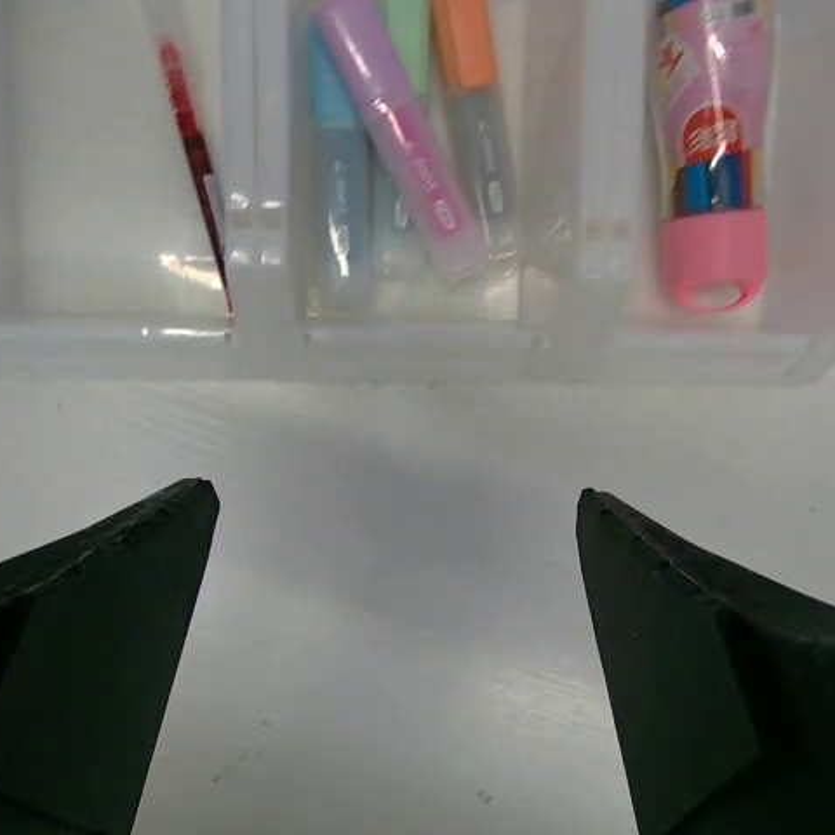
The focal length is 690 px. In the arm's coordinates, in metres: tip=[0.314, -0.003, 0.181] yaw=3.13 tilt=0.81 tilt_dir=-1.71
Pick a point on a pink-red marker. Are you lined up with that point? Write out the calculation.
Pink-red marker: at (712, 174)
Spot straight below the gripper: (359, 431)
Offset right in the image ≈ 0.142 m
Offset up in the image ≈ 0.110 m
Image right, in the arm's axes = (cos(yaw), sin(yaw)) = (cos(3.13), sin(3.13)) = (-1.000, 0.012)
Image up, in the arm's axes = (-sin(yaw), cos(yaw)) = (-0.012, -1.000)
Move = offset right · image right + offset up · image up = 0.142 · (-1.000, 0.012) + 0.110 · (-0.012, -1.000) = (-0.143, -0.108) m
Goal = tip + move = (0.314, -0.003) + (-0.143, -0.108) = (0.171, -0.111) m
Length of the move = √((-0.143)² + (-0.108)²) = 0.179 m
Lined up (within 0.02 m)? 0.179 ≥ 0.02, so no
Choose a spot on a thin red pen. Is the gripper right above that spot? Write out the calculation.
Thin red pen: at (199, 173)
Spot straight below the gripper: (359, 431)
Offset right in the image ≈ -0.068 m
Offset up in the image ≈ 0.111 m
Image right, in the arm's axes = (cos(yaw), sin(yaw)) = (cos(3.13), sin(3.13)) = (-1.000, 0.012)
Image up, in the arm's axes = (-sin(yaw), cos(yaw)) = (-0.012, -1.000)
Move = offset right · image right + offset up · image up = -0.068 · (-1.000, 0.012) + 0.111 · (-0.012, -1.000) = (0.067, -0.112) m
Goal = tip + move = (0.314, -0.003) + (0.067, -0.112) = (0.381, -0.115) m
Length of the move = √(0.067² + (-0.112)²) = 0.131 m
Lined up (within 0.02 m)? 0.131 ≥ 0.02, so no
